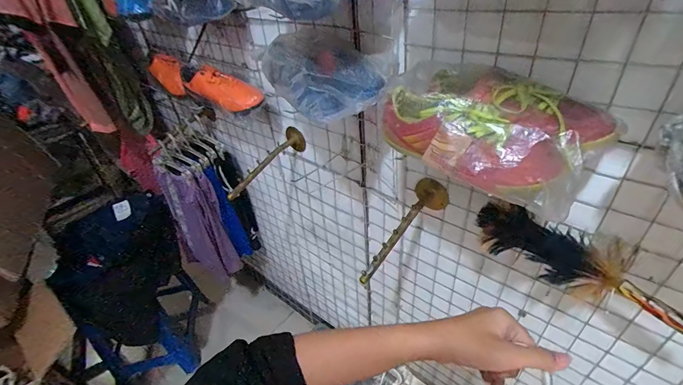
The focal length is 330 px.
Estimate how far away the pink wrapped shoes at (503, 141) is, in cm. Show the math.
Edge pixels: (389, 84), (590, 174)
Real size ≈ 27.4 cm
Apparent size = √((590 − 389)² + (174 − 84)²) = 220 px
Depth = focal length × real size / apparent size = 330 × 27.4 / 220 = 41.1 cm
